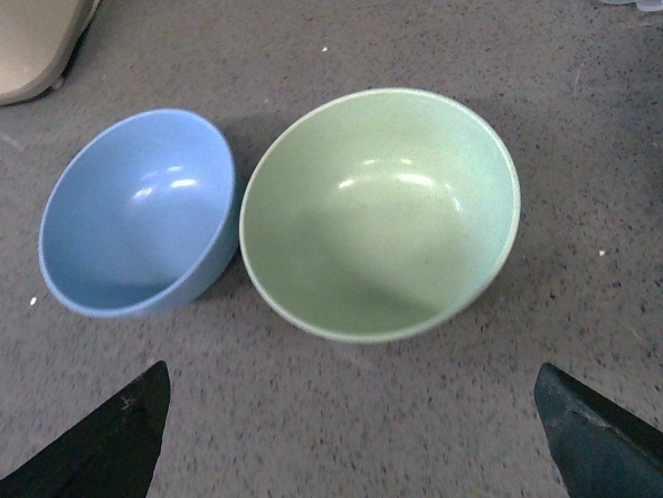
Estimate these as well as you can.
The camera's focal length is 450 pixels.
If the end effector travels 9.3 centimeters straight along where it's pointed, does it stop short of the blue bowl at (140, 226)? Yes.
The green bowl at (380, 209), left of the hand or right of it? Going by the photo, right.
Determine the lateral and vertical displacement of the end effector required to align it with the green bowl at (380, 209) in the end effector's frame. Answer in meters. Move 0.037 meters right and 0.032 meters down.
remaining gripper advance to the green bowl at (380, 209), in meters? That'd be 0.177 meters.
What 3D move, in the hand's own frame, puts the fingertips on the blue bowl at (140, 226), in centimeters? You'd move 12.5 centimeters left, 5.8 centimeters down and 21.1 centimeters forward.
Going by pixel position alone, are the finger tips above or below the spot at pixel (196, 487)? The finger tips appear above the spot at pixel (196, 487) in the photo.
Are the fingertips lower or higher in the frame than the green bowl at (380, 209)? In the frame, the fingertips appear lower than the green bowl at (380, 209).
